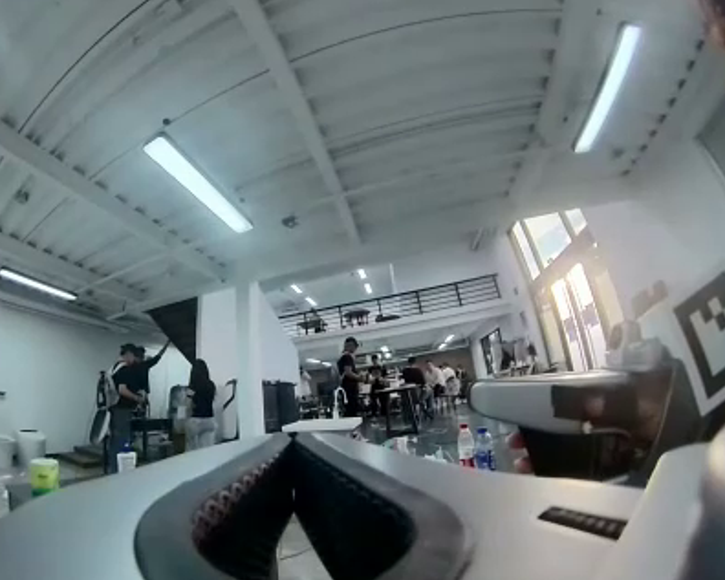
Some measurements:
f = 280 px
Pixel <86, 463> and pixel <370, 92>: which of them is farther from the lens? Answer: Pixel <86, 463>.
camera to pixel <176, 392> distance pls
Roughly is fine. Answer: About 12 feet.
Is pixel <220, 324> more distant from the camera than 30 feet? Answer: Nope.
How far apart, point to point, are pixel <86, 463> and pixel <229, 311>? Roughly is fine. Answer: About 11 feet.
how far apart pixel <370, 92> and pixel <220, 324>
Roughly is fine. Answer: About 11 feet.
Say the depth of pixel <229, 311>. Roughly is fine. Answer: About 13 feet.
